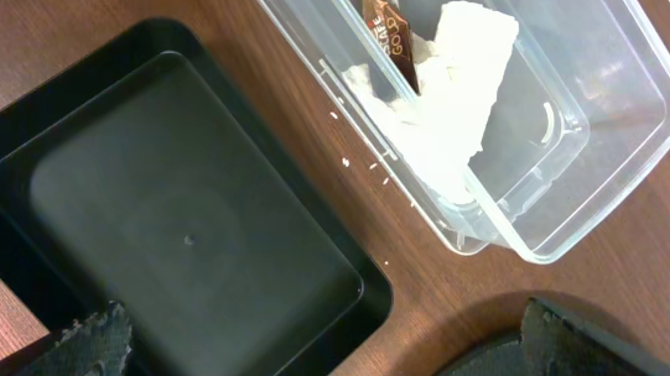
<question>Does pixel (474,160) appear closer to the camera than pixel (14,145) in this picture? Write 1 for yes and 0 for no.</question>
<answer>0</answer>
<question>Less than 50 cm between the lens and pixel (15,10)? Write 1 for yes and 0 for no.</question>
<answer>1</answer>
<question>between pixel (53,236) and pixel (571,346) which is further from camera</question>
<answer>Pixel (53,236)</answer>
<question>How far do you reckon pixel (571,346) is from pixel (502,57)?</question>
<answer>32.4 cm</answer>
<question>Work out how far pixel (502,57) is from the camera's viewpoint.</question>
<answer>34.9 cm</answer>
